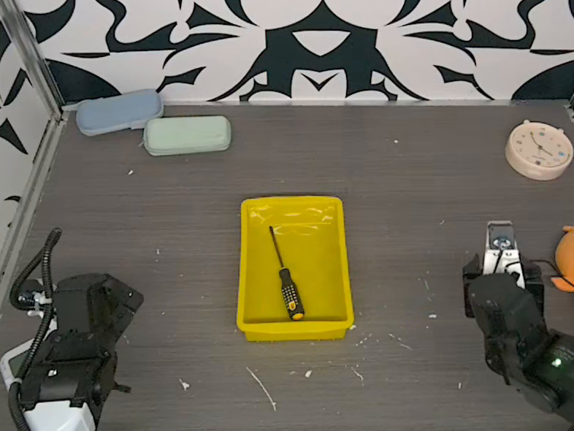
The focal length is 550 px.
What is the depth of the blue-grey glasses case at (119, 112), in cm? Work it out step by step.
Real size ≈ 17.8 cm
Endpoints: (77, 119), (161, 106)
Size in the image = √((161 - 77)² + (119 - 106)²) = 85 px
Depth = focal length × real size / size in the image = 550 × 17.8 / 85 = 115.2 cm
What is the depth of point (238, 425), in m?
0.820
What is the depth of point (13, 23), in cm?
108.9
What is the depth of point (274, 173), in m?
1.116
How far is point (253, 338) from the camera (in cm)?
89.2
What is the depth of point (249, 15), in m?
1.117
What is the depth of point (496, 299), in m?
0.620
